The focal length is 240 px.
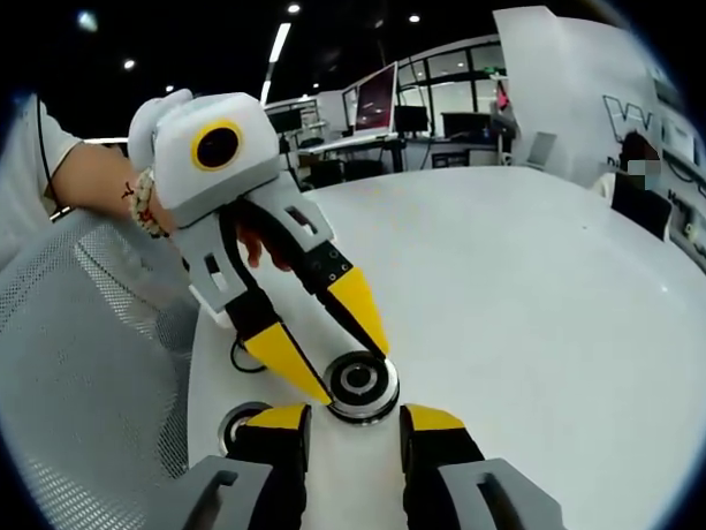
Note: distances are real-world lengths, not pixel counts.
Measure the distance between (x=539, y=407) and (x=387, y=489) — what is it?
0.328 feet

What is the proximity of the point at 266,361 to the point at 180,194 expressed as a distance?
9.2cm

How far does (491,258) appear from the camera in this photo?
23.4 cm

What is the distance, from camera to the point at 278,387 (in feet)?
0.451

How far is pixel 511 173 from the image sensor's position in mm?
672

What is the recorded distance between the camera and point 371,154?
2.381 m

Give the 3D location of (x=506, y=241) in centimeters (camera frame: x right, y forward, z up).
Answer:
(19.2, 26.2, 3.3)

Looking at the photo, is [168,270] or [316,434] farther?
[168,270]

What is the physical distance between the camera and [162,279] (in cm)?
22.1

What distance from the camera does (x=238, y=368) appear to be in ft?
0.497

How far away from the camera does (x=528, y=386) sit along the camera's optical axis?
0.109 m

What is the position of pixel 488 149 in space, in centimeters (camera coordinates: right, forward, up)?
(127.0, 186.0, 112.7)

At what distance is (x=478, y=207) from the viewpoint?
36.8 centimetres

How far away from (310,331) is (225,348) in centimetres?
7.4

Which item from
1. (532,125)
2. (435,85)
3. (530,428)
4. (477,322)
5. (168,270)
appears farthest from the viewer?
(435,85)

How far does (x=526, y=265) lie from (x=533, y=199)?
31.6 centimetres

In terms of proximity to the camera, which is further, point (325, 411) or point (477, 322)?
point (477, 322)

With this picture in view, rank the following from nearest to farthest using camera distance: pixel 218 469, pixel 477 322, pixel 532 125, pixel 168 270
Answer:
1. pixel 218 469
2. pixel 477 322
3. pixel 168 270
4. pixel 532 125

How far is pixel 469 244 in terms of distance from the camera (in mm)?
263

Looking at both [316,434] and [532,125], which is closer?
[316,434]

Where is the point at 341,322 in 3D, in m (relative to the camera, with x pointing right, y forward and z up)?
(-0.007, 0.133, -0.032)

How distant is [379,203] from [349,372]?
1.142 ft

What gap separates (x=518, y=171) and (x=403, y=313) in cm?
90.0
